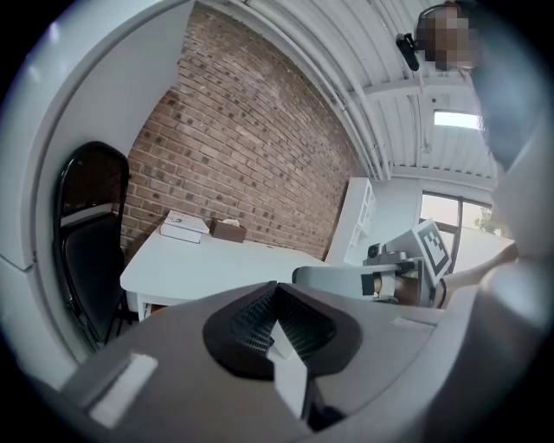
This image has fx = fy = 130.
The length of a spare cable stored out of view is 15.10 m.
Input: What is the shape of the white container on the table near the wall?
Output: The white container is rectangular and box-like.
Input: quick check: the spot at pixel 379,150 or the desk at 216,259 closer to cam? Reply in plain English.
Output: Of the spot at pixel 379,150 and the desk at 216,259, the lower depth value goes to the desk at 216,259.
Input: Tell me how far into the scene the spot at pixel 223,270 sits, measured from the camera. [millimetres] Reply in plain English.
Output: The camera depth at the spot at pixel 223,270 is 452 millimetres.
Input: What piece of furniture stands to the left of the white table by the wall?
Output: A black chair
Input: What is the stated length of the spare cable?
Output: The stated length of the spare cable is 15.10 m.
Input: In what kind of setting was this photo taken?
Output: The photo was taken in an indoor room that resembles a workspace.
